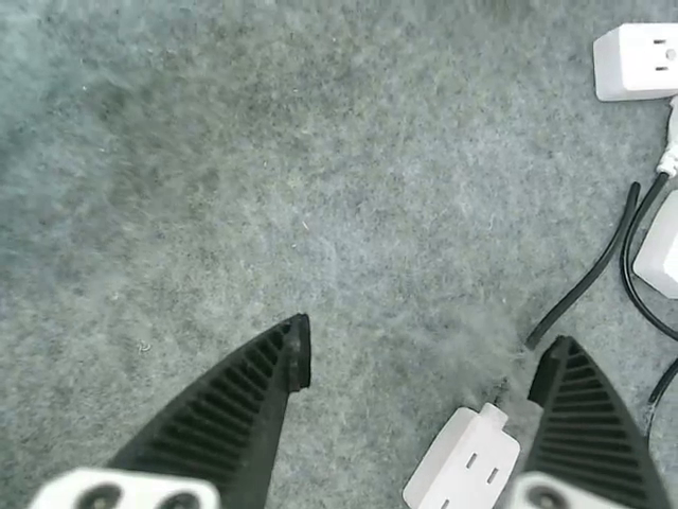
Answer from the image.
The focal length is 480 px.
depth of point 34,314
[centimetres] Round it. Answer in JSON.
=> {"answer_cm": 19}
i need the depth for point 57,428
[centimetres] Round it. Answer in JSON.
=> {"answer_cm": 19}
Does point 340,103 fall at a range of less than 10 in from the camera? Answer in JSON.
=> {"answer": true}
